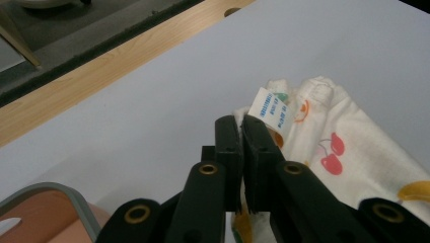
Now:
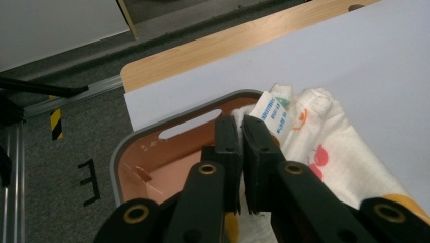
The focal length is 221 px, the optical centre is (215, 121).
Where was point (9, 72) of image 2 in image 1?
out of view
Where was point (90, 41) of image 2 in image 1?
out of view
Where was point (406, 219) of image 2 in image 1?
on the gripper
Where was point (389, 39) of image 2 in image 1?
[263, 47]
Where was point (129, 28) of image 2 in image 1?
[24, 58]
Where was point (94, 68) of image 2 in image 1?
out of view
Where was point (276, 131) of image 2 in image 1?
moved
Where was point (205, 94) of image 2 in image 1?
[43, 166]
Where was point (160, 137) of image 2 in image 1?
out of view
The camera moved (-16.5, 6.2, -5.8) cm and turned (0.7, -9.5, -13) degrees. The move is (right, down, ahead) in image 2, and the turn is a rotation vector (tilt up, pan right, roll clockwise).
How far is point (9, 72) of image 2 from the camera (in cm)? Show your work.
Match in image 1: out of view, so can't triangulate
Depth by eye: about 119.2 cm
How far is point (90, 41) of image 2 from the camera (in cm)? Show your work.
Match in image 1: out of view, so can't triangulate
Depth by eye: about 128.0 cm
